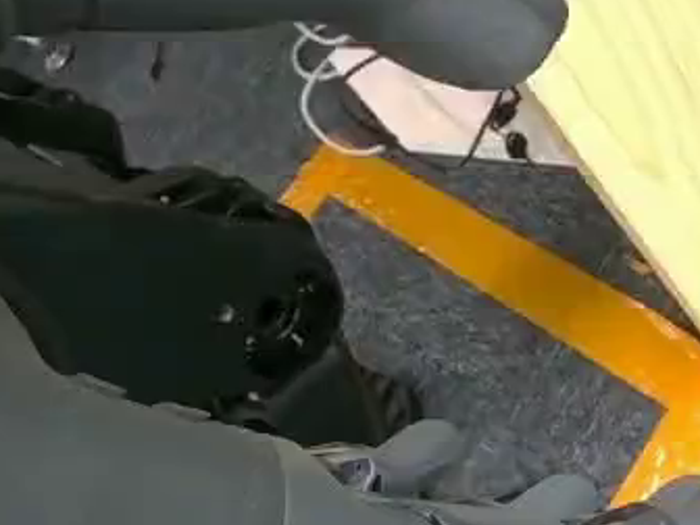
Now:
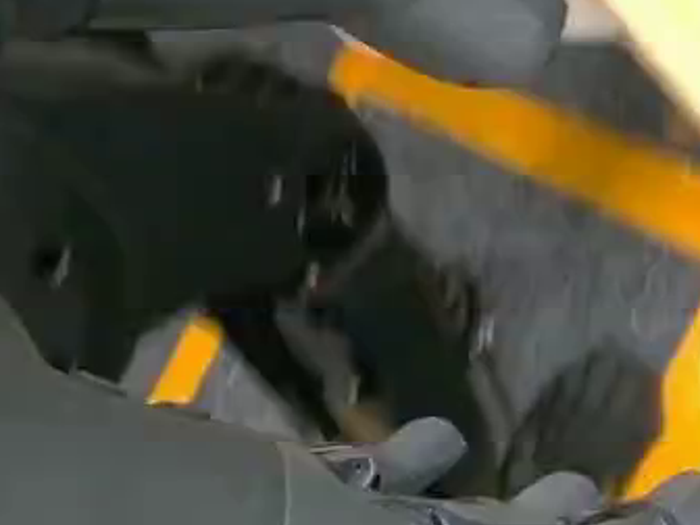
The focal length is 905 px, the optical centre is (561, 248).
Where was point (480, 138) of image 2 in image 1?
[443, 250]
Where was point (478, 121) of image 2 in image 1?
[443, 234]
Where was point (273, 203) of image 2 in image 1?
[225, 323]
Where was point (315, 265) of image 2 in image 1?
[265, 380]
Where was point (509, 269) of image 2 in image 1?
[457, 383]
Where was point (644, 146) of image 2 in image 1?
[604, 277]
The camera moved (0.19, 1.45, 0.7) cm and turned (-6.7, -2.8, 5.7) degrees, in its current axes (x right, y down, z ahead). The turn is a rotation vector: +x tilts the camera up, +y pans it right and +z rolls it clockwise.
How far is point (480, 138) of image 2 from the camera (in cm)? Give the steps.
Match in image 1: (443, 250)
Lens distortion: small
Without the rotation = (443, 250) rotated by (6.7, 2.8, -5.7) degrees = (483, 154)
Parallax in y = 154 - 138 = 16 px
Pixels from centre = 154 - 248 = -94 px
Depth = (focal length * move down - pixels from centre * move ahead) / parallax = (905 * 1.45 - (-94) * 0.7) / 16 = (1312.25 - (-65.8)) / 16 = 1378.05 / 16 = 86.1 cm
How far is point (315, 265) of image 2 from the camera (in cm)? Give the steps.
Match in image 1: (265, 380)
Lens distortion: small
Without the rotation = (265, 380) rotated by (6.7, 2.8, -5.7) degrees = (325, 298)
Parallax in y = 298 - 265 = 33 px
Pixels from centre = 298 - 248 = 50 px
Depth = (focal length * move down - pixels from centre * move ahead) / parallax = (905 * 1.45 - 50 * 0.7) / 33 = (1312.25 - 35) / 33 = 1277.25 / 33 = 38.7 cm
